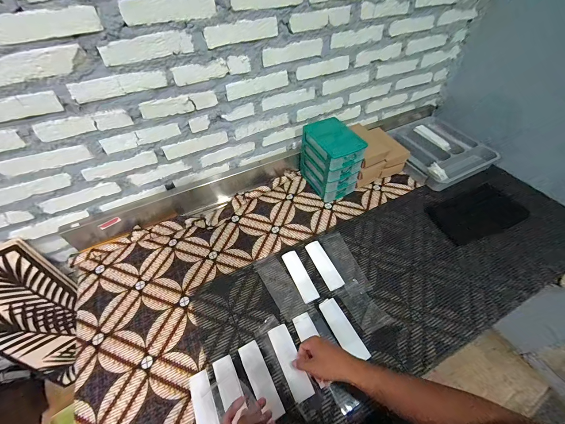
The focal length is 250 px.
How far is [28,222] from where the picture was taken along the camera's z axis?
71.5 centimetres

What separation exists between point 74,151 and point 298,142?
683mm

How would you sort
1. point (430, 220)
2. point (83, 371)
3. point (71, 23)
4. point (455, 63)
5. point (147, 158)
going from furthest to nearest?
point (455, 63) > point (430, 220) > point (147, 158) > point (83, 371) > point (71, 23)

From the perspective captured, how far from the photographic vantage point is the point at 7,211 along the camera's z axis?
0.666 metres

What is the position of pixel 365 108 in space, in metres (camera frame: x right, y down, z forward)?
(0.336, -0.418, 1.004)

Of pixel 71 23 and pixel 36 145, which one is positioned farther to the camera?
pixel 36 145

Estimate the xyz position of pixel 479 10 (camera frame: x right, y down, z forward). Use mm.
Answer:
(717, -734, 907)

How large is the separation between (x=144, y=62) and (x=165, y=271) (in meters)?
0.551

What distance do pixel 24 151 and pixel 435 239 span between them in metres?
1.134

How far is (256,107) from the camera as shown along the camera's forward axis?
2.565 feet

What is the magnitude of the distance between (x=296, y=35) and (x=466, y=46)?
82.4 centimetres

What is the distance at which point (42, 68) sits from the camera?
0.507 metres

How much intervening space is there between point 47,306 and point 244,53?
1024 mm

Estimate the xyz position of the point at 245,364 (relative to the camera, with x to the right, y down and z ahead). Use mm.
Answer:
(-84, 347, 566)

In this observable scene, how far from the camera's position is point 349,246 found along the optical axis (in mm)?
784

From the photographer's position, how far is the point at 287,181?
3.185 ft

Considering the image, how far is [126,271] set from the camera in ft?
2.462

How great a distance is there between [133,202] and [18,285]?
425 mm

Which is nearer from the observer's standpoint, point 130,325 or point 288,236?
point 130,325

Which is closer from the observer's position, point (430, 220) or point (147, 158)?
point (147, 158)

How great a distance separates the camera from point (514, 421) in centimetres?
34.8

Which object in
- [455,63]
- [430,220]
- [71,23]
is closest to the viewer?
[71,23]

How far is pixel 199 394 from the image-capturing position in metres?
0.542
